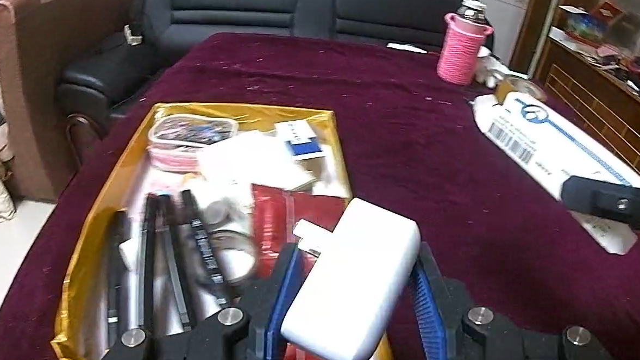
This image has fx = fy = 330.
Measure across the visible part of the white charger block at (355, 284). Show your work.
Physical size ≈ 2.5 cm
Edges: (314, 265), (395, 303)
Size in pixels = √((395 - 314)² + (303 - 265)²) = 89 px
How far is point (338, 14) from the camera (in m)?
1.46
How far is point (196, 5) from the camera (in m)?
1.32
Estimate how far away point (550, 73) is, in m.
1.39
